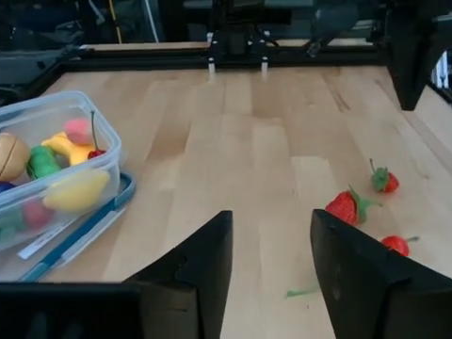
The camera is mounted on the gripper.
Does the larger strawberry located at column 347, row 207 appear on the right-hand side relative to the gripper?
Answer:
Yep
Robot, how far are your fingertips from the tupperware located at column 33, row 119, in inches? Don't use digits.
Answer:
Fourteen inches
If the gripper moves 4.4 inches in the direction it points, is it still short of the larger strawberry located at column 347, row 207, or not?
Answer:
Yep
